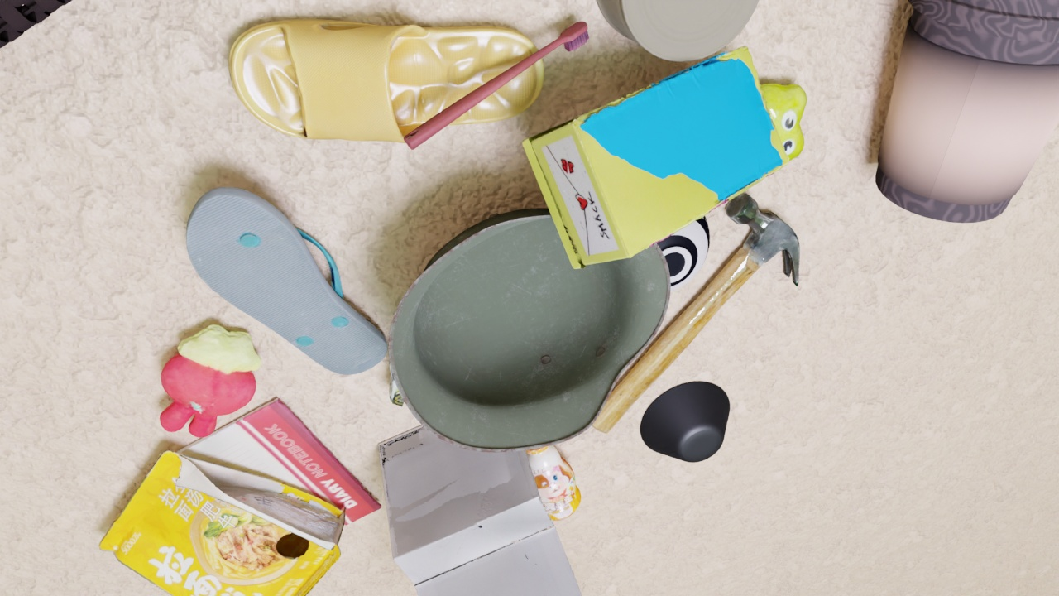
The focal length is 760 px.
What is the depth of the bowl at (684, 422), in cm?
96.7
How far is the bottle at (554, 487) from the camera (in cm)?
94.5
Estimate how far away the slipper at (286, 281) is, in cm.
73.7
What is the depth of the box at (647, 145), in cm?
65.5
